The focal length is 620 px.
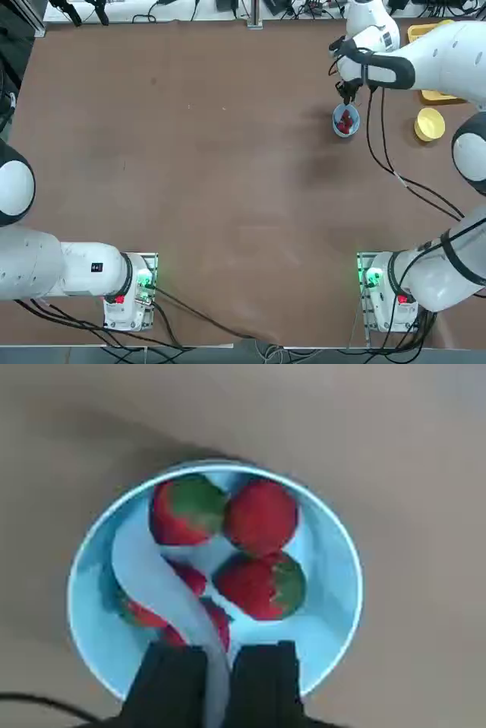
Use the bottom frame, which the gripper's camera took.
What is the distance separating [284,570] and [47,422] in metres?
0.120

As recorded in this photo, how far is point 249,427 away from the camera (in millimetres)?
276

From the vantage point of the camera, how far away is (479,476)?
301mm

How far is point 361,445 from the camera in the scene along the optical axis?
0.286 m

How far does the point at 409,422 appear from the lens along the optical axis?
0.285 meters

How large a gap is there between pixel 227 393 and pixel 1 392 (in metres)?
0.095

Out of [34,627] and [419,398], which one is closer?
[419,398]

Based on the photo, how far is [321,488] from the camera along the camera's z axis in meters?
0.293

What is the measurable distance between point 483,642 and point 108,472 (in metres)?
0.220

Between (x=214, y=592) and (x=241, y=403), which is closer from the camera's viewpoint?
(x=241, y=403)

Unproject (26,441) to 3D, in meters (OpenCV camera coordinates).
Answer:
(-0.093, -0.045, 0.266)

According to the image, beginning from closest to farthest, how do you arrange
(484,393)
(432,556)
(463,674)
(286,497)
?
(286,497) < (484,393) < (432,556) < (463,674)

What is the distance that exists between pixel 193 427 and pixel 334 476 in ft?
0.232

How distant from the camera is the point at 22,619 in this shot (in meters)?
0.301

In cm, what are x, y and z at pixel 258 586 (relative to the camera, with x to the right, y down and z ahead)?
(0.7, 1.7, 27.2)

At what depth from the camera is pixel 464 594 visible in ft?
1.077

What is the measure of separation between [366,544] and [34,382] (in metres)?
0.171

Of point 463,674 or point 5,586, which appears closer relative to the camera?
point 5,586

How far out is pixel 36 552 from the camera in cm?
28.8

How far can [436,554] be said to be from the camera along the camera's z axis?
1.037 ft

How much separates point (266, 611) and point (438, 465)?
0.110 m

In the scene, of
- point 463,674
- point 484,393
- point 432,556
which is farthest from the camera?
point 463,674

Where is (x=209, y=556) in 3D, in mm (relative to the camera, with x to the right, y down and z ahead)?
(-15, 5, 291)
